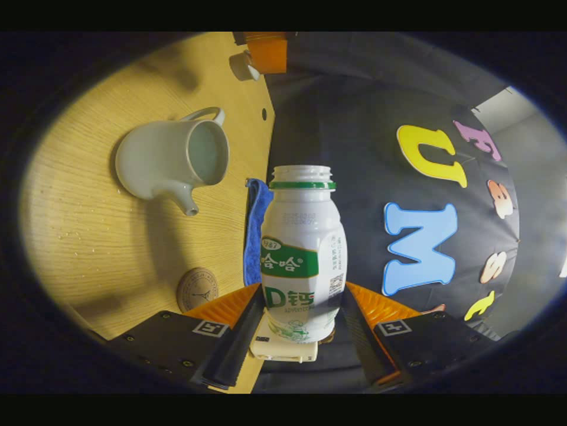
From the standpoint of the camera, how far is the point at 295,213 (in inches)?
4.22

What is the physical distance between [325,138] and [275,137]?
0.174 m

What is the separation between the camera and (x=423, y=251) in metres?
0.462

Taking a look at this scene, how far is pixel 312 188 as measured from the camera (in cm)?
10.6

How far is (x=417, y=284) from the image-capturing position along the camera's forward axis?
0.451 meters

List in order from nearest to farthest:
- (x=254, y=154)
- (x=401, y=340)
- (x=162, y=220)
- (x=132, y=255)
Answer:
(x=401, y=340)
(x=132, y=255)
(x=162, y=220)
(x=254, y=154)

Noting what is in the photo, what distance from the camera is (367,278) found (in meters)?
0.479

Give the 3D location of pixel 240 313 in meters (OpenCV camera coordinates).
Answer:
(-0.026, 0.065, 0.097)

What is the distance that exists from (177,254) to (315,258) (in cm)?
13.4

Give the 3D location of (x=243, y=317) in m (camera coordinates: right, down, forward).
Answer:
(-0.024, 0.065, 0.093)

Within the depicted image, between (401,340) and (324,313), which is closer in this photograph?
(401,340)

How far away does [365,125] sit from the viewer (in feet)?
2.086

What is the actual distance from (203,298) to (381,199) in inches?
21.46

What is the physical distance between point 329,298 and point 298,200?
0.075 m

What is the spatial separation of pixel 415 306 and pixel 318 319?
572mm

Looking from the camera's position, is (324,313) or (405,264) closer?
(324,313)

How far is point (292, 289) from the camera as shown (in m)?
0.109

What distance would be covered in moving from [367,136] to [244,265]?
0.633 m

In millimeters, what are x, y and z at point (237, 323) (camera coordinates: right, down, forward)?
(-26, 65, 85)

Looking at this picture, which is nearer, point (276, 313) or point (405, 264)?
point (276, 313)

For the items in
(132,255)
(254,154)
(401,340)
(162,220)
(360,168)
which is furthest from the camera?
(360,168)

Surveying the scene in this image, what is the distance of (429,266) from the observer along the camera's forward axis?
449mm

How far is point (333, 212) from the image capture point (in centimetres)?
11.2
